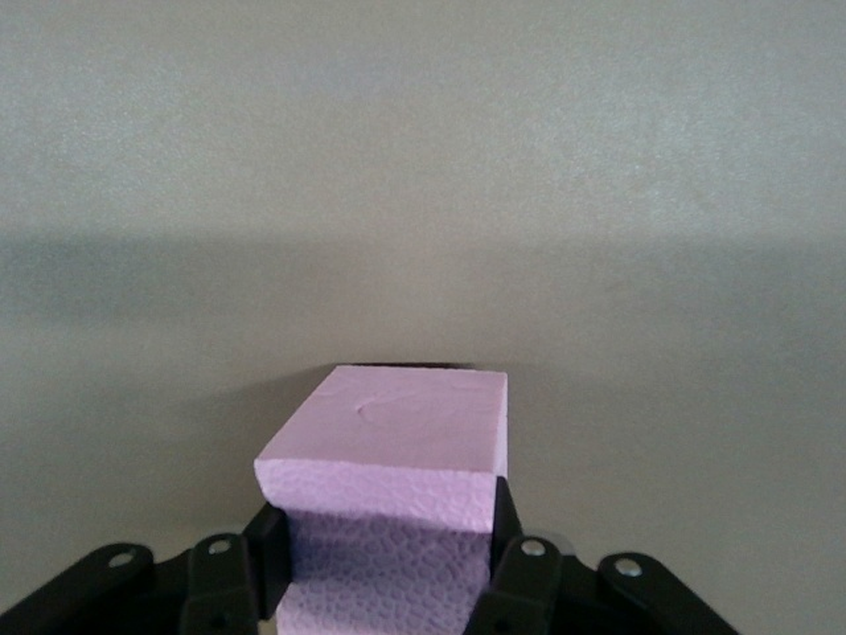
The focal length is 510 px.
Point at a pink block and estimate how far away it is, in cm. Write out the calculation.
Location: (384, 468)
Edge pixels: (269, 500), (493, 500)
Span in the image = 493 − 269 = 224 px
Real span ≈ 5.6 cm
Depth = focal length × real span ÷ span in the image = 510 × 5.6 ÷ 224 = 12.8 cm
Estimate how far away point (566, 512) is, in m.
0.207
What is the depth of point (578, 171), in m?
0.178
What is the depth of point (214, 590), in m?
0.093
